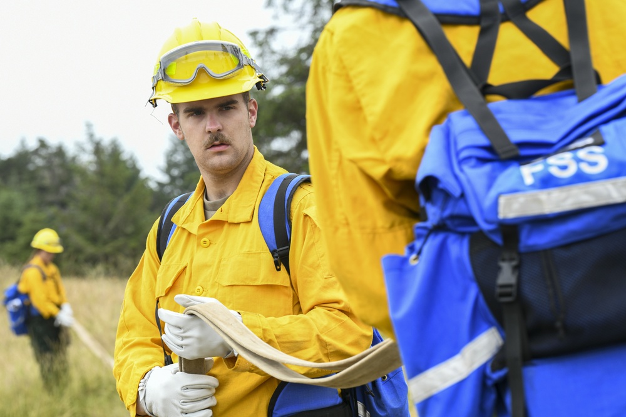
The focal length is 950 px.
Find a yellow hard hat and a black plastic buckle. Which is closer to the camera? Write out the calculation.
Yellow hard hat: pixel (203, 65), depth ≈ 215.4 cm
Black plastic buckle: pixel (507, 278), depth ≈ 132.5 cm
Depths: 132.5 < 215.4
Closer to the camera: black plastic buckle
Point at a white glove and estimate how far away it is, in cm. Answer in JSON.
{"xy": [193, 332], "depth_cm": 190.9}
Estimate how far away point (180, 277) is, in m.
2.106
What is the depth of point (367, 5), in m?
1.464
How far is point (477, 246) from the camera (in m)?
1.360
